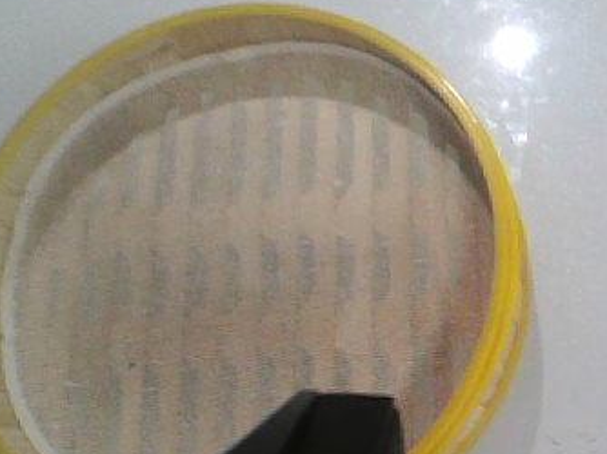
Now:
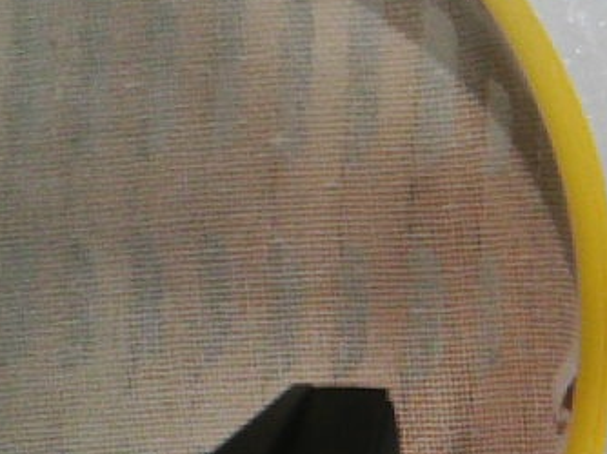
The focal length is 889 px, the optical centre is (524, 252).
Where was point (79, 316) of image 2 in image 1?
[233, 284]
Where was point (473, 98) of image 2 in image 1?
[438, 151]
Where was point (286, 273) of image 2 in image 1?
[345, 249]
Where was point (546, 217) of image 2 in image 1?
[479, 203]
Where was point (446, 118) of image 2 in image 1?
[425, 163]
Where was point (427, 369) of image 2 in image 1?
[424, 291]
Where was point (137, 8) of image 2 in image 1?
[261, 126]
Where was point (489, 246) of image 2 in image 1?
[452, 223]
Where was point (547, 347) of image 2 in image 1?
[486, 271]
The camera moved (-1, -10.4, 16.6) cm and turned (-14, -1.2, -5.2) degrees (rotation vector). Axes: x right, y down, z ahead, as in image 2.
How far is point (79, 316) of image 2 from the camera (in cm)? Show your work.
In image 1: (233, 284)
Lens distortion: small
Corrected for the turn = (233, 284) rotated by (14, 1.2, 5.2) degrees = (255, 38)
Shift in y = 38 - 316 = -278 px
Pixels from centre = 38 - 252 = -214 px
Depth = (focal length × move down - pixels from centre × move ahead) / shift = (889 × (-10.4) - (-214) × 16.6) / (-278) = (-9245.6 - (-3552.4)) / (-278) = -5693.2 / (-278) = 20.5 cm
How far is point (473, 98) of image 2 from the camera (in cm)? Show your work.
In image 1: (438, 151)
Lens distortion: small
Corrected for the turn = (438, 151) rotated by (14, 1.2, 5.2) degrees = (472, -87)
Shift in y = -87 - 98 = -185 px
Pixels from centre = -87 - 252 = -339 px
Depth = (focal length × move down - pixels from centre × move ahead) / shift = (889 × (-10.4) - (-339) × 16.6) / (-185) = (-9245.6 - (-5627.4)) / (-185) = -3618.2 / (-185) = 19.6 cm
